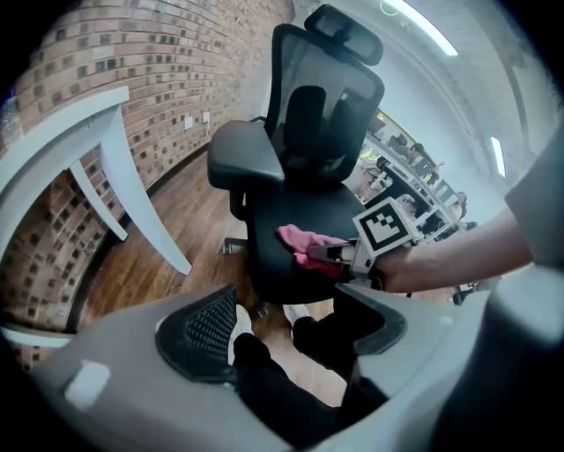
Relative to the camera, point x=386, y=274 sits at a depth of 15.2 centimetres.
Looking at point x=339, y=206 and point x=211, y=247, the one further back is point x=211, y=247.
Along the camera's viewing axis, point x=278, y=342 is 52.9 centimetres out.
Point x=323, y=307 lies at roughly 72.3 centimetres from the camera.
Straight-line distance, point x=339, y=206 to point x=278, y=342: 69.9 centimetres.
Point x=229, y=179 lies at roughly 10.8 centimetres from the camera.
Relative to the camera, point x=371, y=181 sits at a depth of 238.9 centimetres.
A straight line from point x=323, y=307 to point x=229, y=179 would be 88.3 centimetres long.
